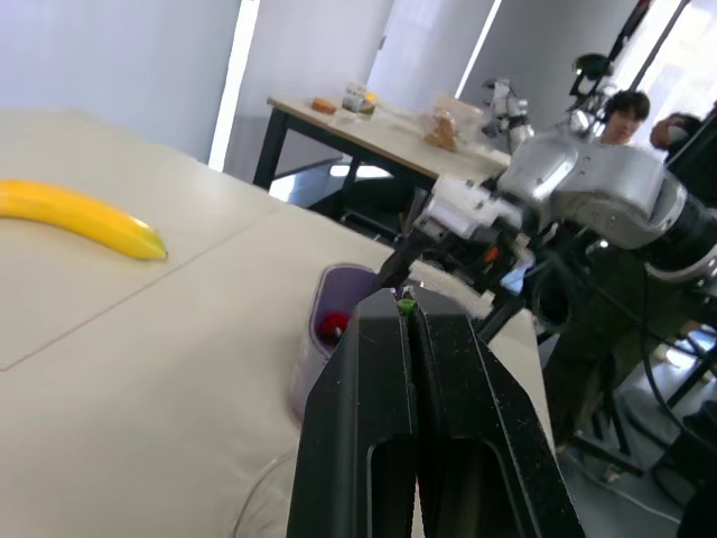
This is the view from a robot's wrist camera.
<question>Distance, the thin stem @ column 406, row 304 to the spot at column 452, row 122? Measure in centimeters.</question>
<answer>Approx. 152.1cm</answer>
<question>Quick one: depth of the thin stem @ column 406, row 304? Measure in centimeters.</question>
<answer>Approx. 8.0cm</answer>
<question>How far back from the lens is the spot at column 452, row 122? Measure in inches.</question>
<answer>Approx. 58.4in</answer>
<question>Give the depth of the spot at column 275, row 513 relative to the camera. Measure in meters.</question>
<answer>Approx. 0.239m</answer>
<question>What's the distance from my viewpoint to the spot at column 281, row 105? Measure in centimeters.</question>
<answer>Approx. 117.2cm</answer>
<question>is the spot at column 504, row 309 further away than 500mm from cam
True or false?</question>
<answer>False</answer>
